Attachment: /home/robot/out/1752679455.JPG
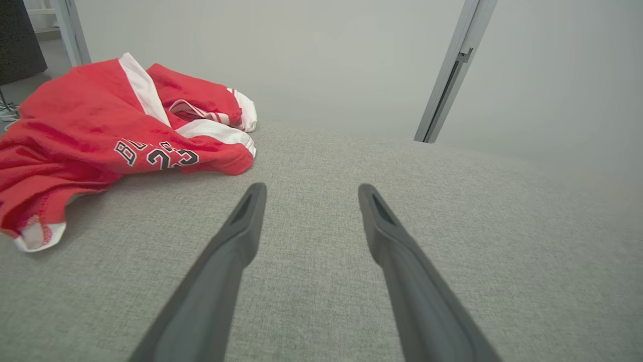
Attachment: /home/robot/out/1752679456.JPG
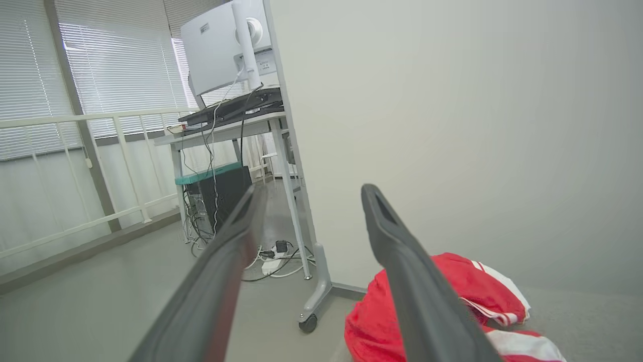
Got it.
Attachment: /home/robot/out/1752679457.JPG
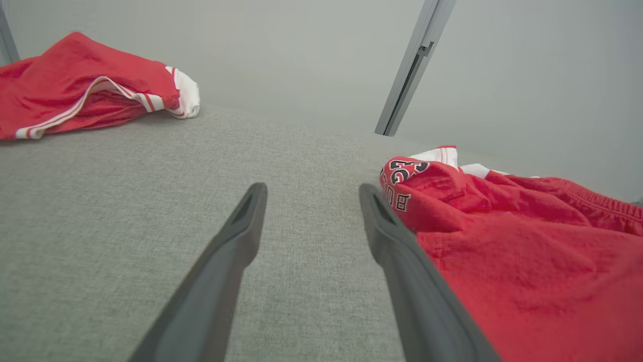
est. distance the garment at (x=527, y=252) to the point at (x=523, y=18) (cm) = 64
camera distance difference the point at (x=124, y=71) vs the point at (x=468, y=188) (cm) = 4
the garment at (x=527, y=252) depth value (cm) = 19
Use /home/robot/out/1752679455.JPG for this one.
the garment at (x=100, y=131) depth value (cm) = 22
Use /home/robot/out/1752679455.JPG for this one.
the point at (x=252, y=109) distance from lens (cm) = 39
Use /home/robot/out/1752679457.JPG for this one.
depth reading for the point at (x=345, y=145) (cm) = 34
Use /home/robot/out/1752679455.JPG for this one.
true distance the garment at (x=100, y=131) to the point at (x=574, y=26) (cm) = 90
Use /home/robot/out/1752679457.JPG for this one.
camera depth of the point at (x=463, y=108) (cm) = 69
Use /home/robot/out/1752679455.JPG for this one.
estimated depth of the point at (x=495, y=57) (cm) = 59
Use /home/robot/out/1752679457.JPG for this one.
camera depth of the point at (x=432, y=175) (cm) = 23
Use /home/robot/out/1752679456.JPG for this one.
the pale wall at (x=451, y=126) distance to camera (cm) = 63
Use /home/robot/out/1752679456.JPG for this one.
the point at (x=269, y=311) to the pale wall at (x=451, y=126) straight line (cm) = 98
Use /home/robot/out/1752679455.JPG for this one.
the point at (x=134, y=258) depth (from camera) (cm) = 18
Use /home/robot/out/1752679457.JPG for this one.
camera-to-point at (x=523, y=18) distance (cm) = 55
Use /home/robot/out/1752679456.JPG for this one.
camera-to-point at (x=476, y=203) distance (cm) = 64
